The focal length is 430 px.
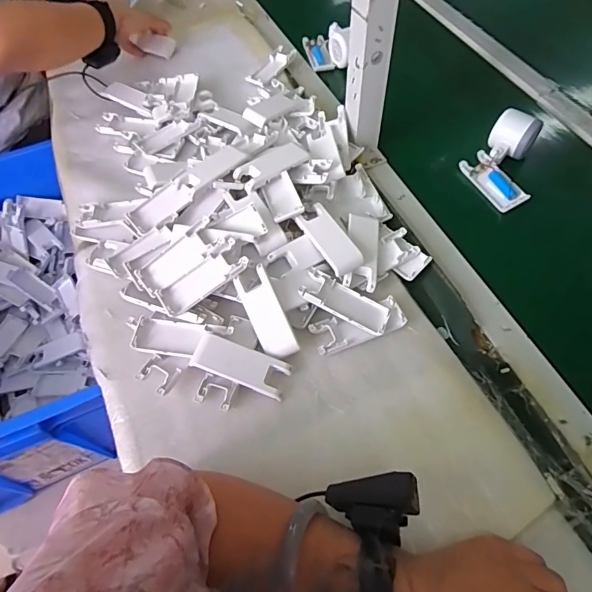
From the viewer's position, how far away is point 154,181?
0.577 metres

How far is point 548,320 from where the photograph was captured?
0.671 metres

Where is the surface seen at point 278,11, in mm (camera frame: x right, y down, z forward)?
(-49, -810, 1221)

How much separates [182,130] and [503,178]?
0.479m

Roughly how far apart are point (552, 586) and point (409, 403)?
0.571 feet

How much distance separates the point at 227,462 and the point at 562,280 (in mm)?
571

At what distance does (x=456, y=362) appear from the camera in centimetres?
46.0

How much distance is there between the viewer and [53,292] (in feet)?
2.485

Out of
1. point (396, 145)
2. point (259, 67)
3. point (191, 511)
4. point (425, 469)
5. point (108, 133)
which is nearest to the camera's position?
point (191, 511)

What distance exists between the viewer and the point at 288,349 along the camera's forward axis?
1.516ft

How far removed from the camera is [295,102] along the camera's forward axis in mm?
651

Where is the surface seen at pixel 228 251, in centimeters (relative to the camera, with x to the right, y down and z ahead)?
(-7.6, -5.0, 48.2)

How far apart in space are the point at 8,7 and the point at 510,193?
72.9 cm

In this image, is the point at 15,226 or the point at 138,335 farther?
the point at 15,226

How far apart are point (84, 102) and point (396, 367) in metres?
0.673

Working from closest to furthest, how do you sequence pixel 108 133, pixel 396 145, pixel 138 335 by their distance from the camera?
1. pixel 138 335
2. pixel 108 133
3. pixel 396 145

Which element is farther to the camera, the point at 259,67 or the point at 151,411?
the point at 259,67

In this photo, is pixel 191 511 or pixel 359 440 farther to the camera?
pixel 359 440

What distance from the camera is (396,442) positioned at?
412mm

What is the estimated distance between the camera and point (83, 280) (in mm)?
532

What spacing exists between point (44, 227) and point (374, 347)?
0.675 m

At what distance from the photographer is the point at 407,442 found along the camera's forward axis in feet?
1.352

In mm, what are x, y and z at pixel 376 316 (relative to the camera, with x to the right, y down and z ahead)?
(90, 23, 477)
